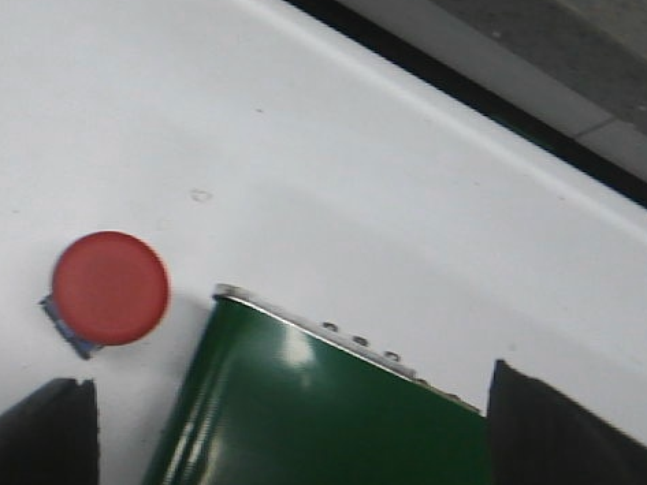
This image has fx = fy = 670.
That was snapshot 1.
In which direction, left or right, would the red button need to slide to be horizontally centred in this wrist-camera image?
right
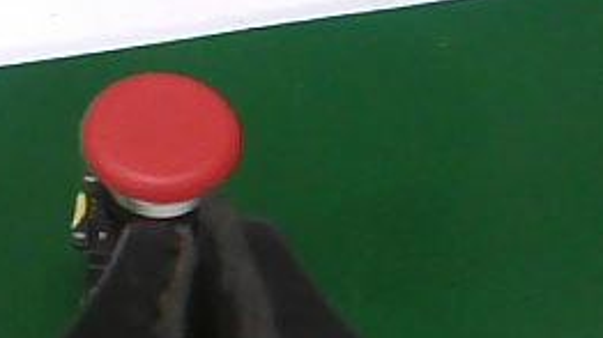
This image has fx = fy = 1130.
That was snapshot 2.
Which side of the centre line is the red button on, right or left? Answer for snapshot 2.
left
